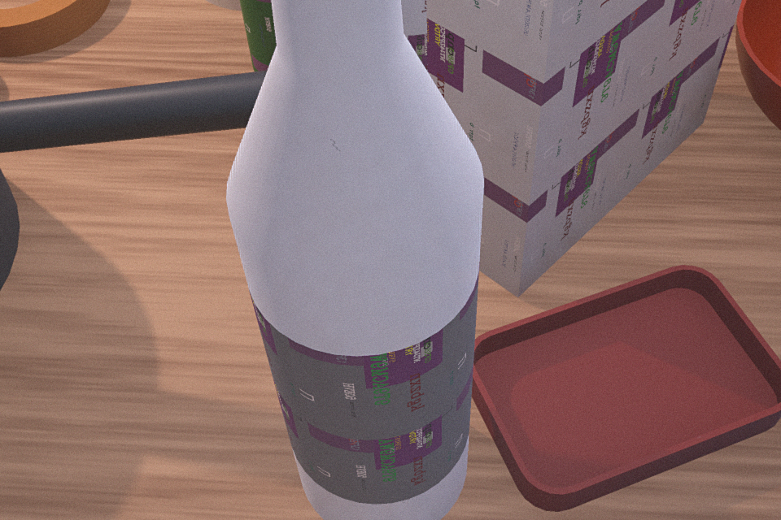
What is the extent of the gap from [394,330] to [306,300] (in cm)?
2.9

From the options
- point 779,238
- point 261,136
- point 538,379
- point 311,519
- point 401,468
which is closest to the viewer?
point 261,136

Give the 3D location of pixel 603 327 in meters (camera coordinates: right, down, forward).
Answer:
(0.105, 0.033, 0.455)

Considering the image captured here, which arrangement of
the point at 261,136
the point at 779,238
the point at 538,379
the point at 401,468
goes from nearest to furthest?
the point at 261,136
the point at 401,468
the point at 538,379
the point at 779,238

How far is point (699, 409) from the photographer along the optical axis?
1.397 ft

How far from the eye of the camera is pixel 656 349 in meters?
0.446

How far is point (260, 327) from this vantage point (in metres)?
0.305

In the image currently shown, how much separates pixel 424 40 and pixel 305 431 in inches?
8.07

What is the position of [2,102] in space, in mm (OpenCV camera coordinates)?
(-167, -68, 397)

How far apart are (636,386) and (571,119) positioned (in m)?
0.131

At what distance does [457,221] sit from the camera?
25.5 centimetres

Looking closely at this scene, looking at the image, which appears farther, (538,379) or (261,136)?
(538,379)

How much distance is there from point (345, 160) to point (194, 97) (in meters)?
0.159

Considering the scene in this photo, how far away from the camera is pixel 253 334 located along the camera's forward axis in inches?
18.28

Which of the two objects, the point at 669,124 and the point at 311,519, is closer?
the point at 311,519

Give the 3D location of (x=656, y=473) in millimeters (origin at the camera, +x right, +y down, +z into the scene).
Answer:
(117, 94, 408)

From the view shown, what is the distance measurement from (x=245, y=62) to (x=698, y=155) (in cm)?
28.4

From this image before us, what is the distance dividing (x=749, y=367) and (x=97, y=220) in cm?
35.0

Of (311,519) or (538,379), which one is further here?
(538,379)

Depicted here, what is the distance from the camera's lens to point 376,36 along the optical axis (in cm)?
21.6

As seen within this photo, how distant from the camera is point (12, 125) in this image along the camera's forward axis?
390mm

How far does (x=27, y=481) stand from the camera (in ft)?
1.378

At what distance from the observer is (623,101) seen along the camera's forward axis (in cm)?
43.0
